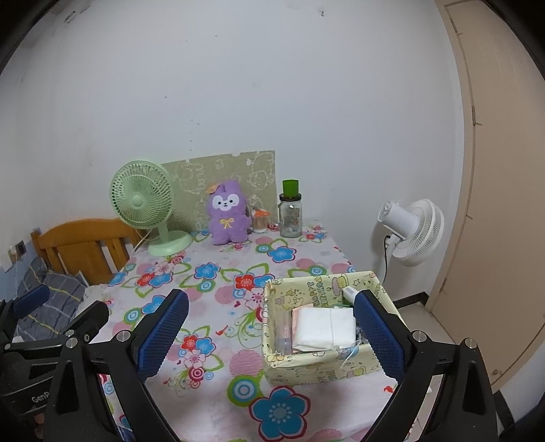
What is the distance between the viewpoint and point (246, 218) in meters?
0.710

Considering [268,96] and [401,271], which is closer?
[268,96]

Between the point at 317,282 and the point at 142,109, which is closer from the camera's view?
the point at 317,282

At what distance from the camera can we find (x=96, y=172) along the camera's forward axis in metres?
0.648

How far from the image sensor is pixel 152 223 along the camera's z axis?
57.5 centimetres

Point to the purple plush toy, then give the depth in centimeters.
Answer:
[227,214], 67.9 centimeters

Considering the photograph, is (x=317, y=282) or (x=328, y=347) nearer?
(x=328, y=347)

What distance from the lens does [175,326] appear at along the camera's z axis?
9.2 cm

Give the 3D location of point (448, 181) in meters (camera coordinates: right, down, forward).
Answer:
(0.978, -0.284, 0.821)

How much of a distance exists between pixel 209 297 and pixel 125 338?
41.7 cm

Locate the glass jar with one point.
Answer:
[290, 218]

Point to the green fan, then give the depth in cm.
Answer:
[143,201], 51.5 cm

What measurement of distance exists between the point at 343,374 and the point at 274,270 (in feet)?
1.100

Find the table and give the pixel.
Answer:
(300, 258)

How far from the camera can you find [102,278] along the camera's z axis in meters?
0.823

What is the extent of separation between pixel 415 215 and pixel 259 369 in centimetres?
78.1

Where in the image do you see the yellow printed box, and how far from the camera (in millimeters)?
(307, 369), 222 millimeters

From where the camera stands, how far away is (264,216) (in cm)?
73.1

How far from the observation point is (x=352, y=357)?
0.214m

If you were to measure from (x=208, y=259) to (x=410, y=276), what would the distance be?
46.75 inches

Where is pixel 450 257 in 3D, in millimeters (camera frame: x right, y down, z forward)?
(1107, 148, 939)

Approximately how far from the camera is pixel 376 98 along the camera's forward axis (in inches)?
25.52
